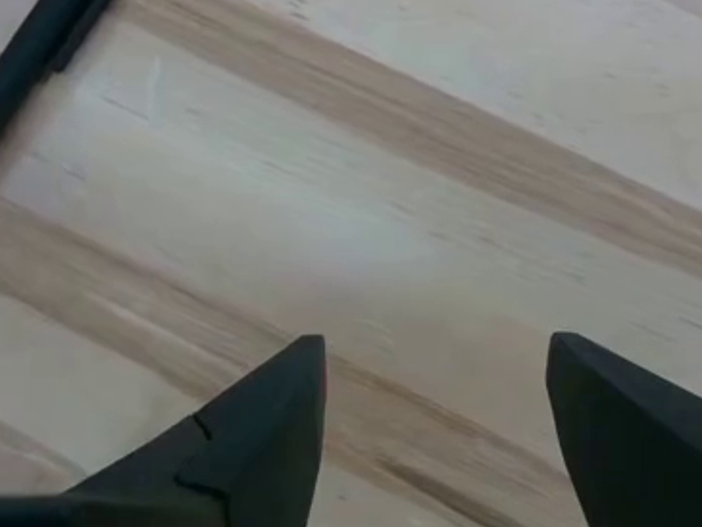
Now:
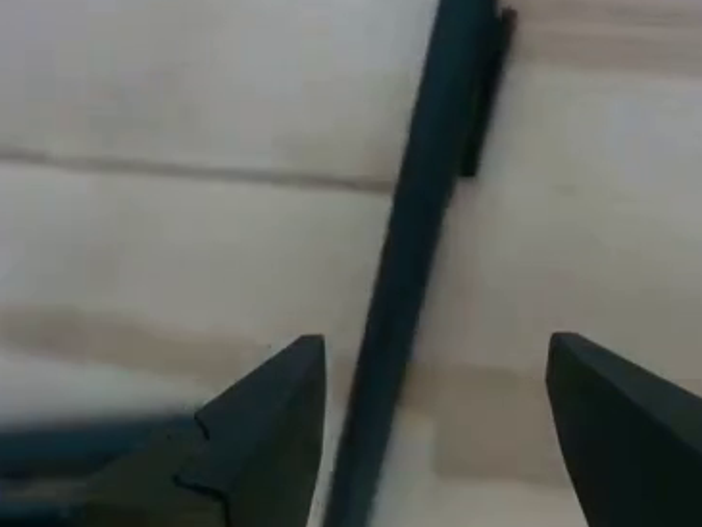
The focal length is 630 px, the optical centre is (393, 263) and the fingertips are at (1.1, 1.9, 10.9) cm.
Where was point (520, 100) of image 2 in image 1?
[109, 38]
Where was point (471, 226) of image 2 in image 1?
[55, 103]
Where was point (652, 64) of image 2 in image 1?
[188, 46]
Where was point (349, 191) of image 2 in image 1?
out of view
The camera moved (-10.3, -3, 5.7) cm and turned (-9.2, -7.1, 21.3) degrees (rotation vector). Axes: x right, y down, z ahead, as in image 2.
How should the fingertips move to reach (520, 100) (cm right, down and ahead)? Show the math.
Match in image 1: (109, 38)
Lens distortion: small
Corrected for the turn = (109, 38) rotated by (9.2, 7.1, -21.3) degrees = (104, 43)
Disparity in x = 104 - 520 = -416 px
Pixels from centre = 104 - 393 = -289 px
Depth = (focal length × move right - pixels from centre × move ahead) / disparity = (630 × (-10.3) - (-289) × 5.7) / (-416) = (-6489 - (-1647.3)) / (-416) = -4841.7 / (-416) = 11.6 cm
Right of the camera = (x - centre x) × depth / focal length = (520 - 393) × 11.6 / 630 = 2.3 cm
Down from the camera = (y - centre y) × depth / focal length = (100 - 263) × 11.6 / 630 = -3.0 cm
From the fingertips = (right, down, depth) - fingertips = (2.3, -3.0, 11.6) - (1.1, 1.9, 10.9) = (1.2, -4.9, 0.7) cm
Would the fingertips close on that exact spot? no
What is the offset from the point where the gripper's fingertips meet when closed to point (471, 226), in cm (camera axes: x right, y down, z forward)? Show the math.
Match in image 1: (55, 103)
Lens distortion: small
Corrected for the turn = (55, 103) rotated by (9.2, 7.1, -21.3) degrees = (87, 126)
Disparity in x = 87 - 471 = -384 px
Pixels from centre = 87 - 393 = -306 px
Depth = (focal length × move right - pixels from centre × move ahead) / disparity = (630 × (-10.3) - (-306) × 5.7) / (-384) = (-6489 - (-1744.2)) / (-384) = -4744.8 / (-384) = 12.4 cm
Right of the camera = (x - centre x) × depth / focal length = (471 - 393) × 12.4 / 630 = 1.5 cm
Down from the camera = (y - centre y) × depth / focal length = (226 - 263) × 12.4 / 630 = -0.7 cm
From the fingertips = (right, down, depth) - fingertips = (1.5, -0.7, 12.4) - (1.1, 1.9, 10.9) = (0.4, -2.6, 1.5) cm
Would the fingertips close on that exact spot? no
